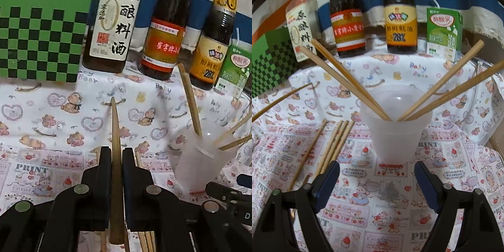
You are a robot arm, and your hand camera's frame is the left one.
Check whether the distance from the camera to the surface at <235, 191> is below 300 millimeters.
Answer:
Yes
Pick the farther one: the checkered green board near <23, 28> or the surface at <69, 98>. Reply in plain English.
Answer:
Of the checkered green board near <23, 28> and the surface at <69, 98>, the one sitting further away is the surface at <69, 98>.
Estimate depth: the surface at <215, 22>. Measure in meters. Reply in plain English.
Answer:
The estimated depth of the surface at <215, 22> from the camera is 0.281 meters.
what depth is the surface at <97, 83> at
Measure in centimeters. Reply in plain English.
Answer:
The surface at <97, 83> sits 26.7 centimeters from the camera.
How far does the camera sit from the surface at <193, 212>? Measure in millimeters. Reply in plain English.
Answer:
From where the picture was taken, the surface at <193, 212> is about 73 millimeters away.
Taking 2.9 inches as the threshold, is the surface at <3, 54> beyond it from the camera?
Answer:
Yes
